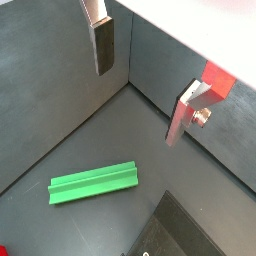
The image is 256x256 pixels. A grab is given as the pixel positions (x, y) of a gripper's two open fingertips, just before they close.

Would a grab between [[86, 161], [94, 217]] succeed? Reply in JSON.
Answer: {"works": true}

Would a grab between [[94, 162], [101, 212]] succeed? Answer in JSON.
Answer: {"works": true}

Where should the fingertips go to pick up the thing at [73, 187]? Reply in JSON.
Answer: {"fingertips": [[94, 167], [96, 206]]}

